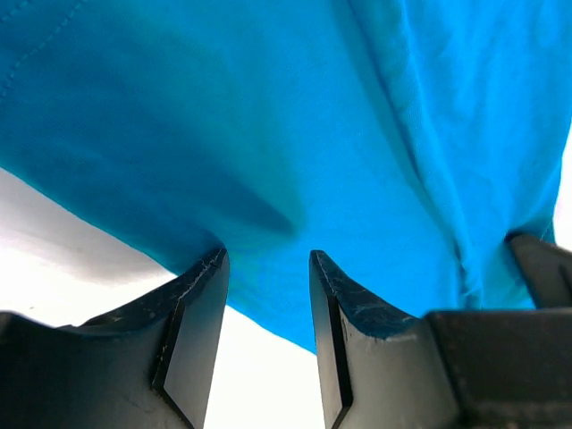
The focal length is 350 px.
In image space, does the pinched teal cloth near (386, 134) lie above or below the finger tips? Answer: In the photo, the pinched teal cloth near (386, 134) is above the finger tips.
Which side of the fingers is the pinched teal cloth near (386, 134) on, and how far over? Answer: Probably 52 mm to the right.
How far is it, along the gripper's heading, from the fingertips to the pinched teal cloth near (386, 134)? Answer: Close to 44 mm.
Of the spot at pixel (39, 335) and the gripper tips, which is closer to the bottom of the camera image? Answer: The spot at pixel (39, 335) is closer to the bottom edge than the gripper tips.
